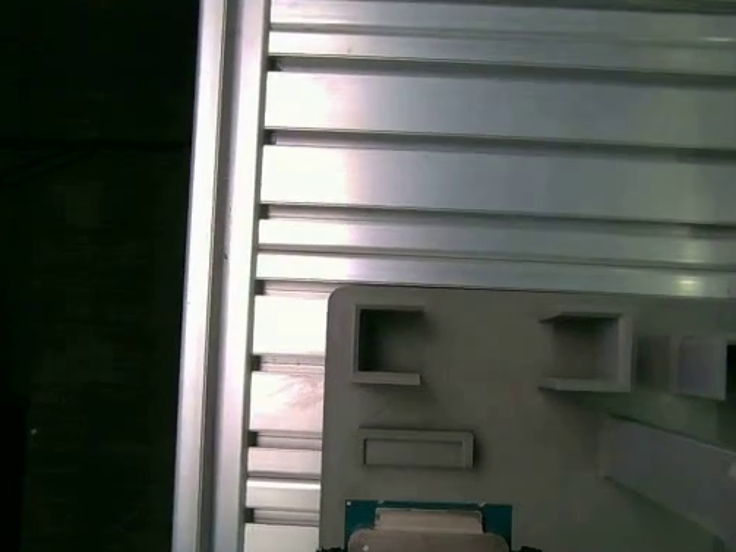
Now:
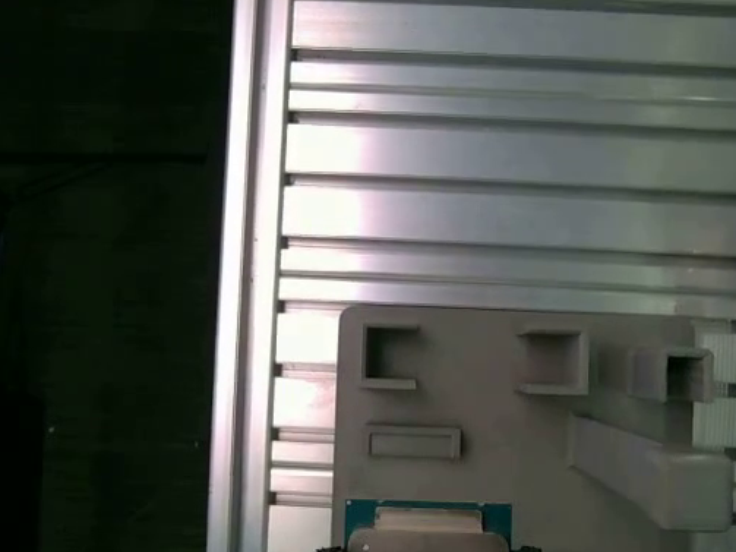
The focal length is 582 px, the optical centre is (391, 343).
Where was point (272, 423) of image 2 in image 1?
[249, 426]
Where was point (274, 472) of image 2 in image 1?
[251, 484]
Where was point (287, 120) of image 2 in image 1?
[267, 68]
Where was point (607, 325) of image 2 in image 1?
[647, 309]
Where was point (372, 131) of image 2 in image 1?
[365, 79]
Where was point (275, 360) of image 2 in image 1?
[252, 352]
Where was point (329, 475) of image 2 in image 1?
[316, 487]
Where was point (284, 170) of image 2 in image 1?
[263, 126]
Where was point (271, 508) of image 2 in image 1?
[247, 527]
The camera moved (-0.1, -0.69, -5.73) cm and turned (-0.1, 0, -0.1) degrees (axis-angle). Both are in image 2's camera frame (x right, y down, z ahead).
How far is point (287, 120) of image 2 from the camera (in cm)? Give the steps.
Same point in image 1: (267, 68)
Lens distortion: small
Without the rotation = (267, 68) rotated by (0.1, 0, 0.1) degrees = (267, 67)
Disparity in y = 67 - 120 = -53 px
Pixels from centre = 67 - 343 = -276 px
Depth = (focal length * move down - pixels from centre * move ahead) / disparity = (582 * (-0.69) - (-276) * (-5.73)) / (-53) = (-401.58 - 1581.48) / (-53) = -1983.06 / (-53) = 37.4 cm
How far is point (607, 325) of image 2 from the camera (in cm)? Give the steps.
Same point in image 1: (647, 309)
Lens distortion: small
Without the rotation = (647, 309) rotated by (0.1, 0, 0.1) degrees = (647, 308)
Disparity in x = 647 - 607 = 40 px
Pixels from centre = 647 - 391 = 256 px
Depth = (focal length * move right - pixels from centre * move ahead) / disparity = (582 * (-0.1) - 256 * (-5.73)) / 40 = (-58.2 - (-1466.88)) / 40 = 1408.68 / 40 = 35.2 cm
